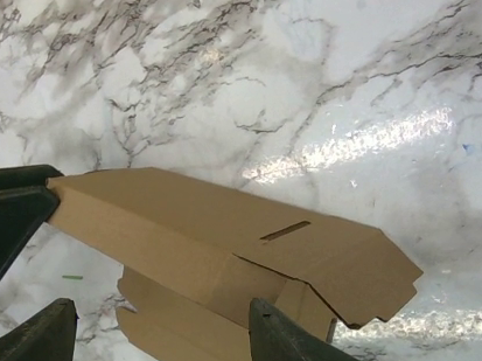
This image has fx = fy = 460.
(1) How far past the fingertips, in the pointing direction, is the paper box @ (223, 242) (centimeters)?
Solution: About 4.0 cm
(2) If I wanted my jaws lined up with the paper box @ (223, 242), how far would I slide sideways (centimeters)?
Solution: 2.4 cm right
